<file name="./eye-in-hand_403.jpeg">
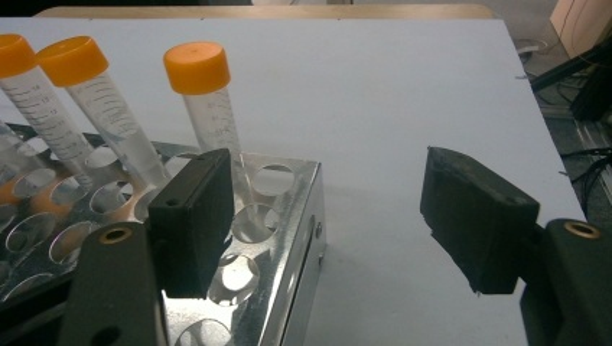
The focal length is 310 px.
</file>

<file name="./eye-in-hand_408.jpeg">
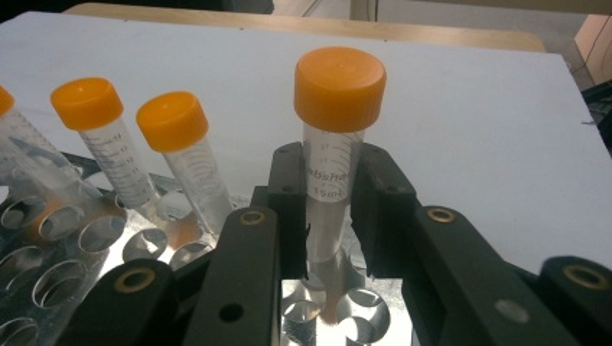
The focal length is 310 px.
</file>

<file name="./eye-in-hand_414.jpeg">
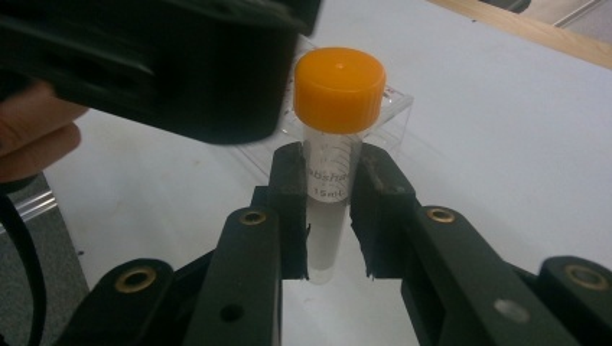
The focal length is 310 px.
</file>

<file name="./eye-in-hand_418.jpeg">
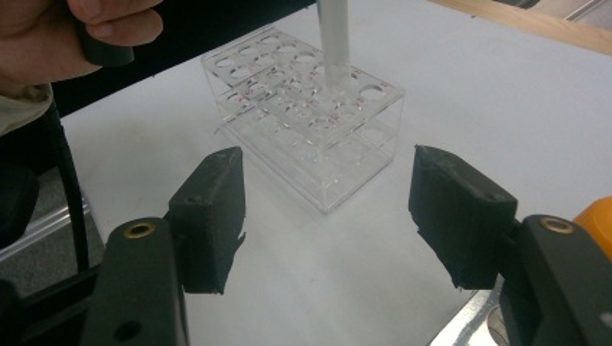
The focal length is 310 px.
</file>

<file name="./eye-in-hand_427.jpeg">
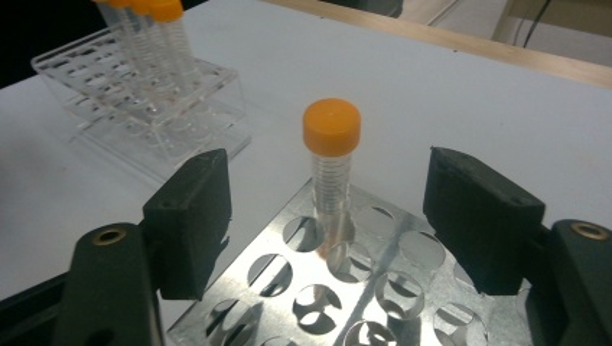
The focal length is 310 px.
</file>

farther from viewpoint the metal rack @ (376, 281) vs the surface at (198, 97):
the surface at (198, 97)
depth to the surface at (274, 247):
13.7 centimeters
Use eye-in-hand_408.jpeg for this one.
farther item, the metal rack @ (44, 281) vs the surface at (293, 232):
the metal rack @ (44, 281)
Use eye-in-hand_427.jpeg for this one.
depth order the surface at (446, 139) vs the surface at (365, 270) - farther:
the surface at (446, 139)
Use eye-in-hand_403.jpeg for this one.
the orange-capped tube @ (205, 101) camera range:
11.5 centimeters
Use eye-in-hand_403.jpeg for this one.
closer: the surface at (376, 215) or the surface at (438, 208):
the surface at (438, 208)
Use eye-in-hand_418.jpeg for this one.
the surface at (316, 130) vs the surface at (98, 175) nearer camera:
the surface at (316, 130)
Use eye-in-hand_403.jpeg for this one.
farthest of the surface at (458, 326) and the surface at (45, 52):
the surface at (458, 326)
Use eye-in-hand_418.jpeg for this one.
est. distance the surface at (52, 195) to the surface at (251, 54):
132.1 centimeters
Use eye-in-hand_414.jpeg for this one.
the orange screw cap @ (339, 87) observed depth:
5.8 centimeters
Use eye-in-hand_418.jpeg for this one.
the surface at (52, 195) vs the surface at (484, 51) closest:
the surface at (484, 51)
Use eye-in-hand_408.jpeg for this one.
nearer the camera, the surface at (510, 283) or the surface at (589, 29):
the surface at (510, 283)
